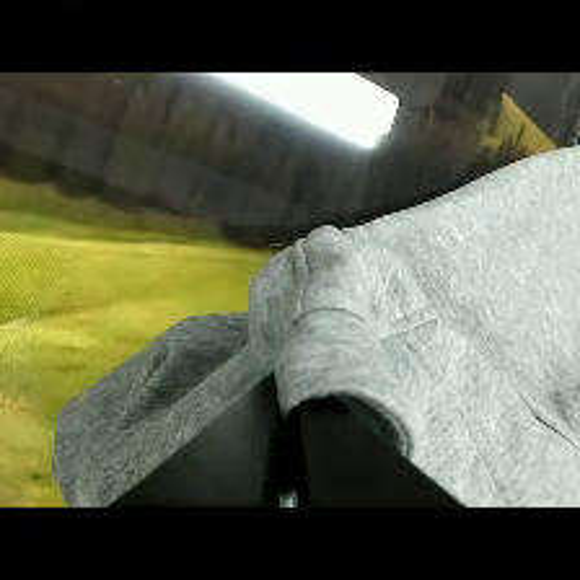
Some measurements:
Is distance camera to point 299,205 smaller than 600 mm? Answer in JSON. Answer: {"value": true}
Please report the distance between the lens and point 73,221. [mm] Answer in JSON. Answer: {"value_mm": 280}
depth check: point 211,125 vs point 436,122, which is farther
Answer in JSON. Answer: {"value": "point 436,122"}
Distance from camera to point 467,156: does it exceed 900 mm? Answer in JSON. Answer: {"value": false}
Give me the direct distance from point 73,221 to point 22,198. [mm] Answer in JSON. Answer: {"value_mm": 24}
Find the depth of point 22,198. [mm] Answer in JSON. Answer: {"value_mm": 270}
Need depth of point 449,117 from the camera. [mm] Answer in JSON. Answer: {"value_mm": 358}
